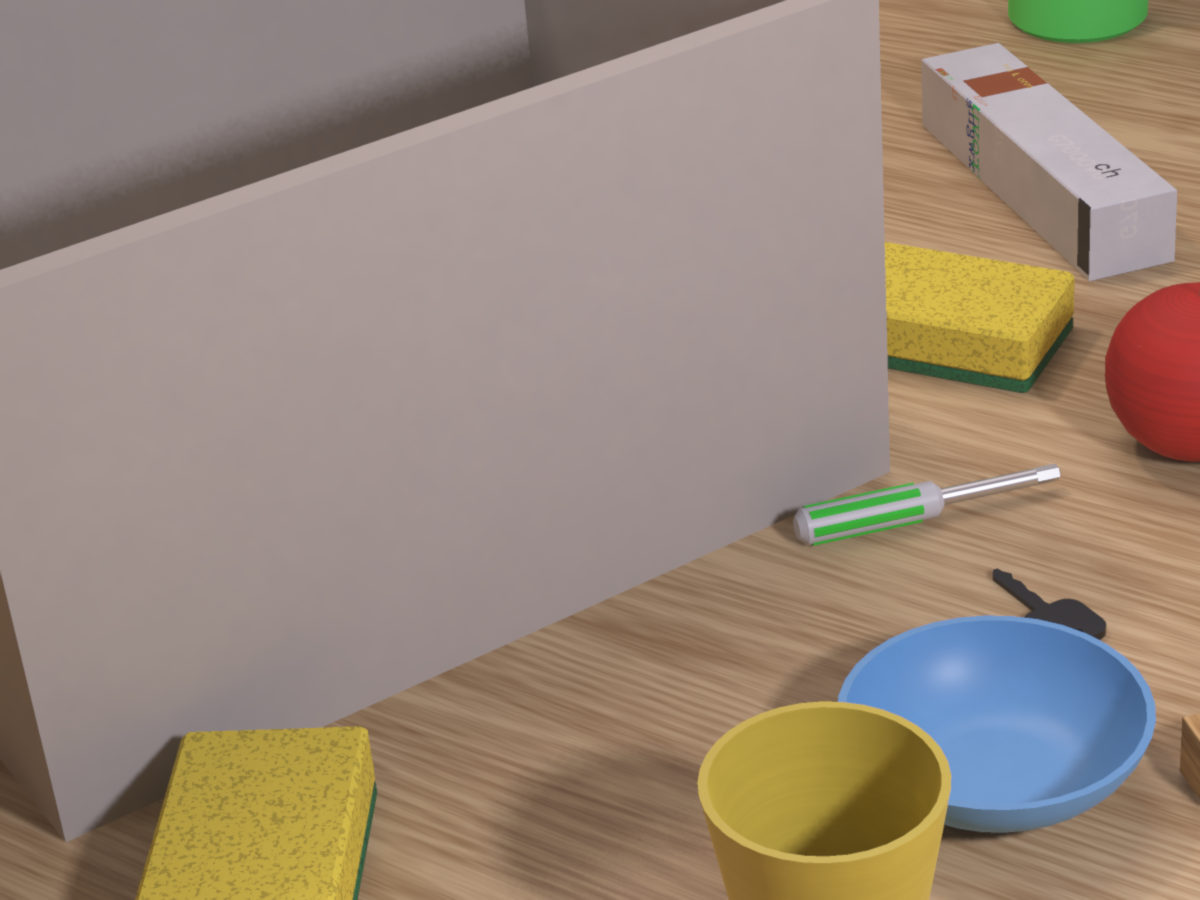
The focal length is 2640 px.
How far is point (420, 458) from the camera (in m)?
0.973
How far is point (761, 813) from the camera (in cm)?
87.2
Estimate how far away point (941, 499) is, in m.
1.079
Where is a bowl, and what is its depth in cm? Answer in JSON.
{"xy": [1014, 714], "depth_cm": 96.5}
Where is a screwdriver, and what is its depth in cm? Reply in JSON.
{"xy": [902, 505], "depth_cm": 107.4}
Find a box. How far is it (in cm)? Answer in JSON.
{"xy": [1049, 162], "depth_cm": 126.7}
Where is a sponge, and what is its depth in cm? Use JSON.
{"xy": [974, 317], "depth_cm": 116.6}
